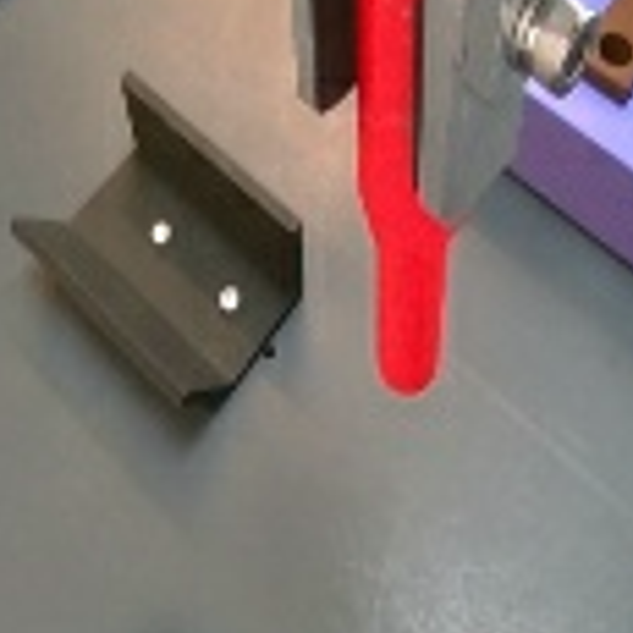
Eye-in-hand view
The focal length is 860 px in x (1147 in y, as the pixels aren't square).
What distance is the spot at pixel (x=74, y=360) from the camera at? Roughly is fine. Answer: 443 millimeters or so.
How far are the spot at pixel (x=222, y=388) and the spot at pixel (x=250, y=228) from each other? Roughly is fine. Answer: 63 millimeters or so.
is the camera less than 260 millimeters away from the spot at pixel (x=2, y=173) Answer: no
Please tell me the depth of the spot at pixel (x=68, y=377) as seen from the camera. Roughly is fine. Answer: That's 439 millimeters.
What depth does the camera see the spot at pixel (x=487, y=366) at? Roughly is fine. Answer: Approximately 434 millimeters.
